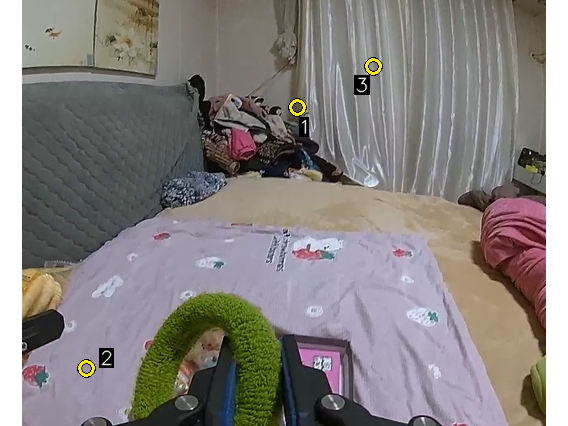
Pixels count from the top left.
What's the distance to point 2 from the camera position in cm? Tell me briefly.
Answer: 38.3 cm from the camera.
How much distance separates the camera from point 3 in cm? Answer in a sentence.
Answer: It's roughly 227.4 cm from the lens.
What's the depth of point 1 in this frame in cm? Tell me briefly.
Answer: About 253.8 cm.
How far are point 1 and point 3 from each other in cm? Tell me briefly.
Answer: Somewhere around 76.2 cm.
